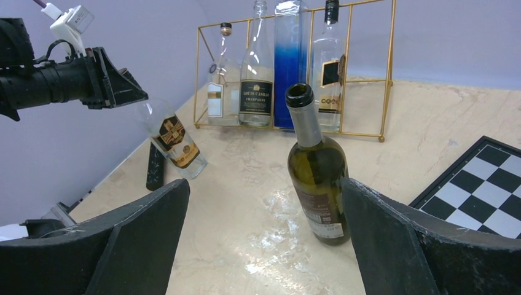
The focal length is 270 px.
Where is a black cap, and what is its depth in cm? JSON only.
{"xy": [299, 94], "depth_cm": 27.1}
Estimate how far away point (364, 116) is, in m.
0.618
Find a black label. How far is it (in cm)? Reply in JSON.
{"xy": [255, 89], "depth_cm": 62.3}
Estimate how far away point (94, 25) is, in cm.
70.1
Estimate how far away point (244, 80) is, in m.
0.635
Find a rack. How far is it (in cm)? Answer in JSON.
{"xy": [378, 135], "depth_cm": 55.3}
